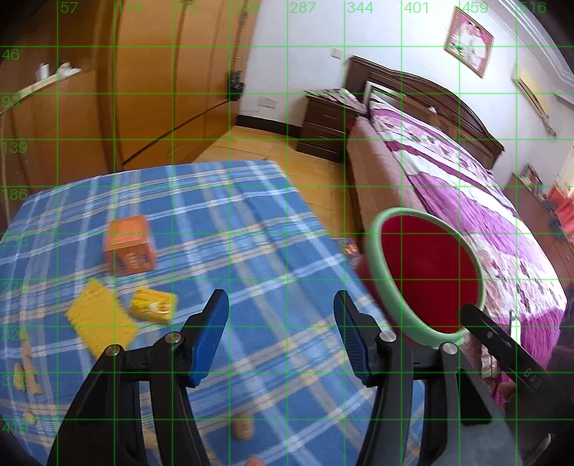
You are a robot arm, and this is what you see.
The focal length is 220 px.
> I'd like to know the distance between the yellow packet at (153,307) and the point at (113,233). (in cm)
8.8 cm.
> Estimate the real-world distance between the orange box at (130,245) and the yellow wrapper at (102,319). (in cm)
7.8 cm.
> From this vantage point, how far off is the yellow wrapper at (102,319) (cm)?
13.9 cm.
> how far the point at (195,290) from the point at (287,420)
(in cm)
15.3 cm.
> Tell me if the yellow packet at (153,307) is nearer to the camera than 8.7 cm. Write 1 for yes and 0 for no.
0
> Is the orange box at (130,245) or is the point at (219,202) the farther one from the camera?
The point at (219,202).
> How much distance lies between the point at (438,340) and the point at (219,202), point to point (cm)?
36.0 cm.
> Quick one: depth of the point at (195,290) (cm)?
20.6 cm.
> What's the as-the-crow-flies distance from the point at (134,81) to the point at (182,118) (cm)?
48.5 cm.
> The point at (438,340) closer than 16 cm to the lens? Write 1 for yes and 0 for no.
0
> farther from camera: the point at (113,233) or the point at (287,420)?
The point at (113,233).
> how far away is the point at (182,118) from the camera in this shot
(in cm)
100.6 cm.
